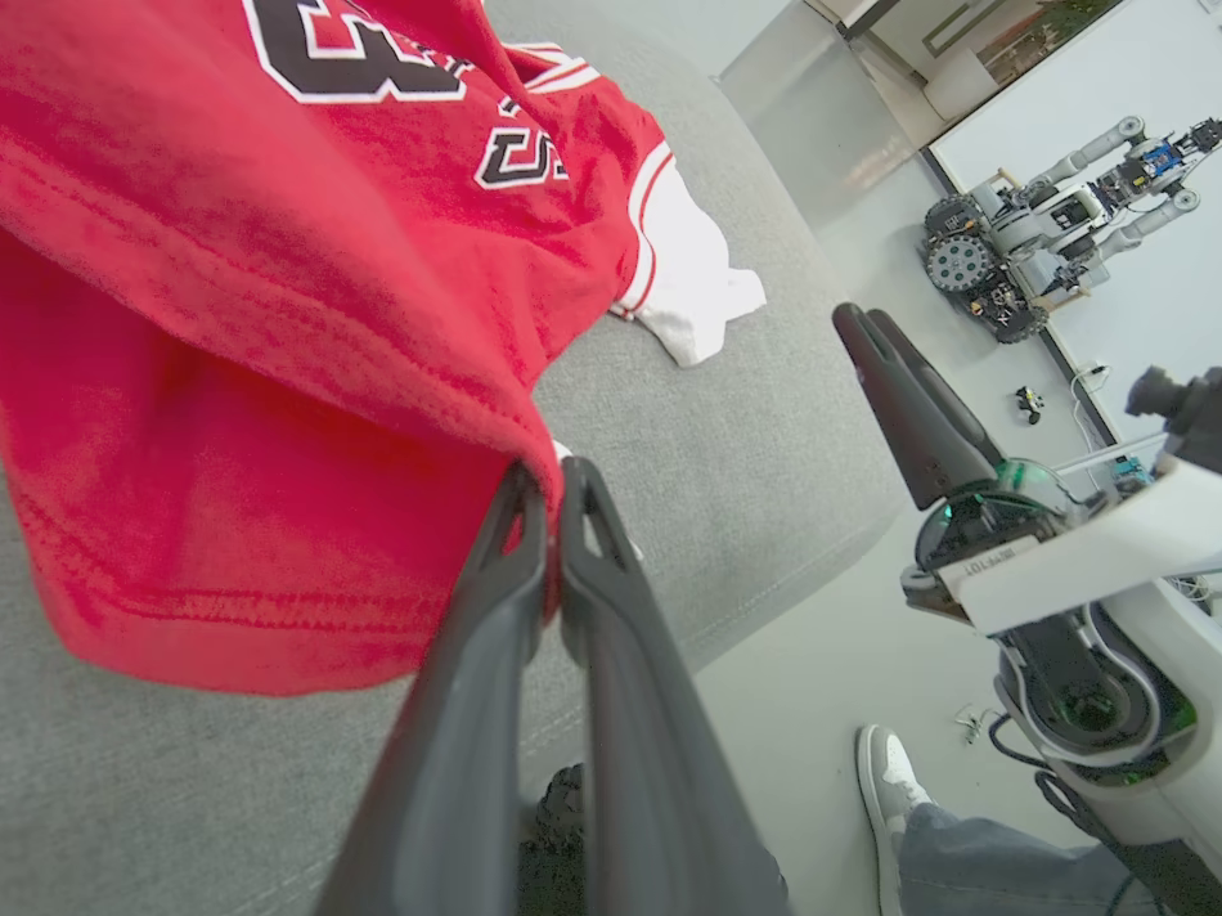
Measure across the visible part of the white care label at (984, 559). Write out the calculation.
Actual span ≈ 2.5 cm
Opposite edges: (945, 585), (1016, 539)
Span in the image = sqrt((1016 - 945)^2 + (585 - 539)^2) = 85 px
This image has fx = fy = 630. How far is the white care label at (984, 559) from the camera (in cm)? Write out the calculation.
Depth = focal length * actual span / span in the image = 630 * 2.5 / 85 = 18.5 cm
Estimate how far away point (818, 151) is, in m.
2.38
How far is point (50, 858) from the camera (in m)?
0.13
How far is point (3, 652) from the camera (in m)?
0.14
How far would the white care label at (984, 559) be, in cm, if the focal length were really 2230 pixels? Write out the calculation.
Depth = focal length * actual span / span in the image = 2230 * 2.5 / 85 = 65.6 cm
